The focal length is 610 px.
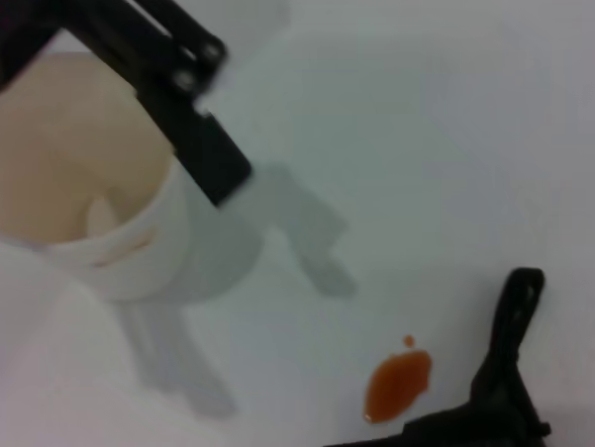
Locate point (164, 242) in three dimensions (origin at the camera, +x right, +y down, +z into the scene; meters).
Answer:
(-0.049, 0.007, 0.225)

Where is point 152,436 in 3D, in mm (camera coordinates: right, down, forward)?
(-57, 83, 239)

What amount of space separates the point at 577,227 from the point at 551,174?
28mm

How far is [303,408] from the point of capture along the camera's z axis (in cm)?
24.2

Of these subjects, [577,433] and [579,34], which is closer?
[577,433]

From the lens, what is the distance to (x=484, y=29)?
319mm

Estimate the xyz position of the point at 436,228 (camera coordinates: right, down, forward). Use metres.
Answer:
(0.062, 0.002, 0.273)

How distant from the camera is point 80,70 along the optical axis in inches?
8.42

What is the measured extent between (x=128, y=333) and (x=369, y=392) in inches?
4.00

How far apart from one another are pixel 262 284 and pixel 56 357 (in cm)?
8.9

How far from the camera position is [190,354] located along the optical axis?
25.1 cm

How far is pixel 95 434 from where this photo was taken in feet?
0.785

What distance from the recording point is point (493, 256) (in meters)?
0.267

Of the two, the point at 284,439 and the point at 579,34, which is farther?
the point at 579,34

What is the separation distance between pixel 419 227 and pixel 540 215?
0.054 metres

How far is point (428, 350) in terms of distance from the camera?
0.823ft

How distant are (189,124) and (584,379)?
187mm

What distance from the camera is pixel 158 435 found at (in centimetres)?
23.9

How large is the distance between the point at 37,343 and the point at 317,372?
0.115 m

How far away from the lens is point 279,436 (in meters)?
0.238
